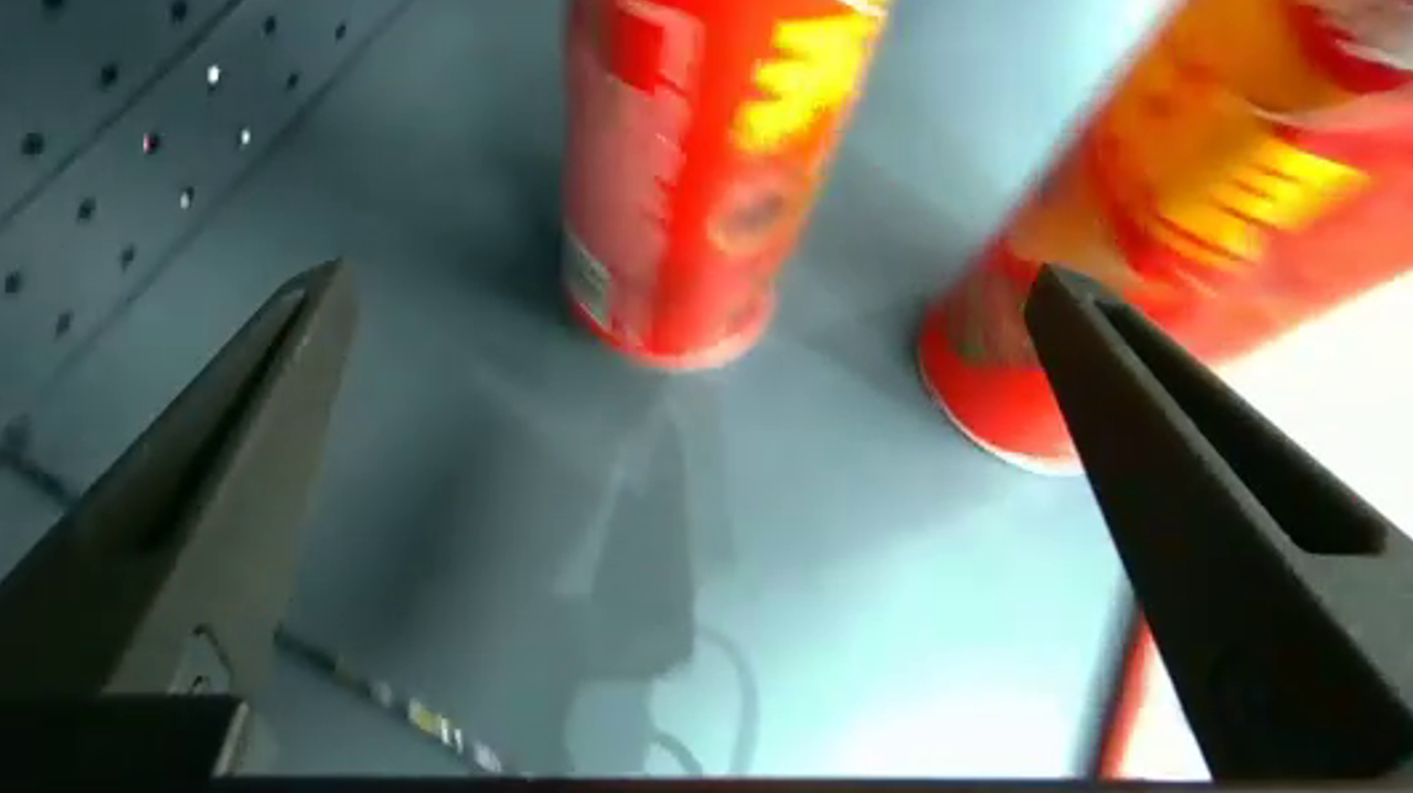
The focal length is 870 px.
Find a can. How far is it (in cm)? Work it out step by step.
Position in the image: (1267, 176)
Opposite edges: (1133, 65), (1393, 277)
Apparent size = √((1393 − 1133)² + (277 − 65)²) = 335 px
True size ≈ 5.7 cm
Depth = focal length × true size ÷ apparent size = 870 × 5.7 ÷ 335 = 14.8 cm
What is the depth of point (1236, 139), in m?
0.145
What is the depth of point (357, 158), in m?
0.297
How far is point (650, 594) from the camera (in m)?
0.240
